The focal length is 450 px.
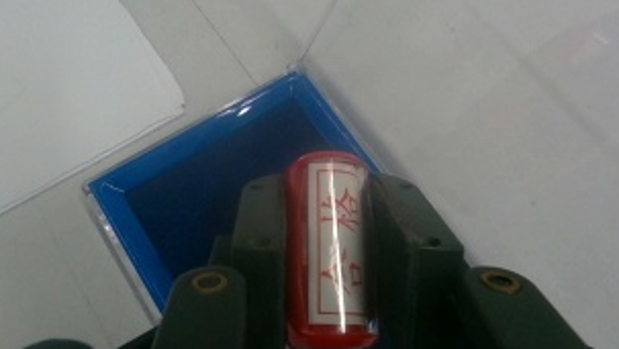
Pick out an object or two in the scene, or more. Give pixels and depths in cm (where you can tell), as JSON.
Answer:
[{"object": "clear lid", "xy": [509, 74]}, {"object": "red cylindrical stamp", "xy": [329, 250], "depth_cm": 8.3}]

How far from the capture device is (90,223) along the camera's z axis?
14.8 centimetres

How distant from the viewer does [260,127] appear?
0.153m

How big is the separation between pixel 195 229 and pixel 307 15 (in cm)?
10.7

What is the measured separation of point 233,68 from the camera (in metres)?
0.177

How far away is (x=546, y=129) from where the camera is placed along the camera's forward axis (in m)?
0.184

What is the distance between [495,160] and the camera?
176 millimetres

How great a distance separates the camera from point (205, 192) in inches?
5.57

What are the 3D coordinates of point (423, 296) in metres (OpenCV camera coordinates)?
(0.018, 0.020, 0.072)

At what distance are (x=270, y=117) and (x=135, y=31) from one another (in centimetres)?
7.2

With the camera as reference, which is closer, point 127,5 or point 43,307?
point 43,307

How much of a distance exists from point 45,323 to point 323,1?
164mm

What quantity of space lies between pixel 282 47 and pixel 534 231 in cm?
12.0

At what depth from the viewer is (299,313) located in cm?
8.0

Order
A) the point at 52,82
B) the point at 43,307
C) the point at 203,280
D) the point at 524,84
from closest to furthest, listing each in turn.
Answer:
1. the point at 203,280
2. the point at 43,307
3. the point at 52,82
4. the point at 524,84

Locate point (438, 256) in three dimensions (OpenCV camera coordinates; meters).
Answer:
(0.020, 0.013, 0.072)

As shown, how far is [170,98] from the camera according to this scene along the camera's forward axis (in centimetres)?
16.8

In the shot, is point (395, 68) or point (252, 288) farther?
point (395, 68)
